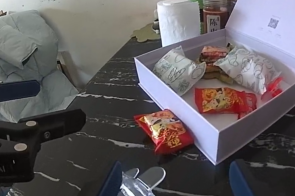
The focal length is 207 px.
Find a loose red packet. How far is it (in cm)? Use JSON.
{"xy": [166, 133], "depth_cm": 25.7}
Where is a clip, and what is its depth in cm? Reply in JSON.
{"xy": [139, 191], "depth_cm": 21.9}
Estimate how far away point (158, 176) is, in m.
0.240
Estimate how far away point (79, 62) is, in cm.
87.5
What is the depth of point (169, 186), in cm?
22.8
